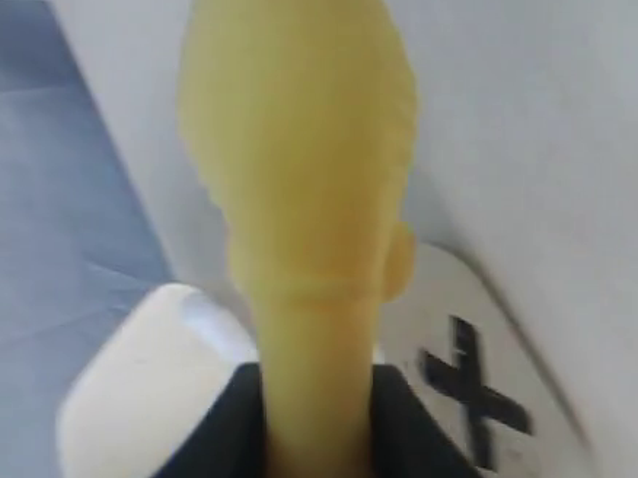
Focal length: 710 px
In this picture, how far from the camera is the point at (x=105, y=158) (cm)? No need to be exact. About 73 cm.
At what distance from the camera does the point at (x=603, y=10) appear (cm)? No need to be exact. About 28 cm.
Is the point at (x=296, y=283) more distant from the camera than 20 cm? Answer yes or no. No.
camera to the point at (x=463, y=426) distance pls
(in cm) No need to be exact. About 29 cm.
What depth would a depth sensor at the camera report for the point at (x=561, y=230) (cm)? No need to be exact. About 31 cm.
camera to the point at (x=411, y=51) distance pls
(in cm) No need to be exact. About 35 cm.
